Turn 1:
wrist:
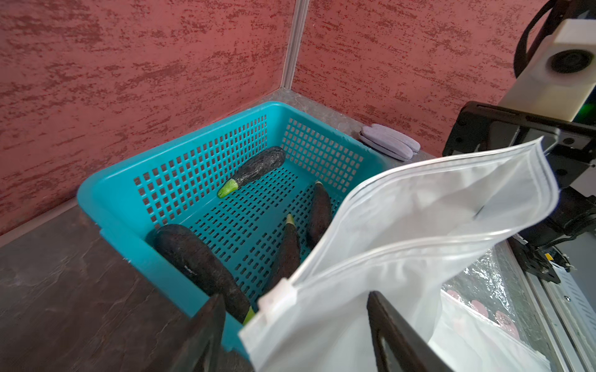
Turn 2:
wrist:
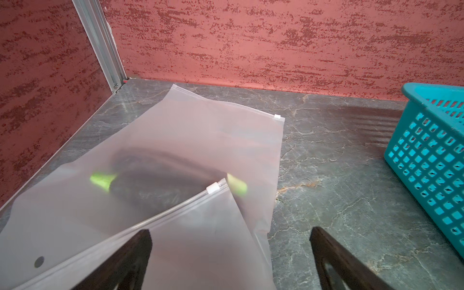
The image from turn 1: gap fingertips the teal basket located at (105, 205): 8.3 inches
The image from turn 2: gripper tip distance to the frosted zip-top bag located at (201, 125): 8.6 inches
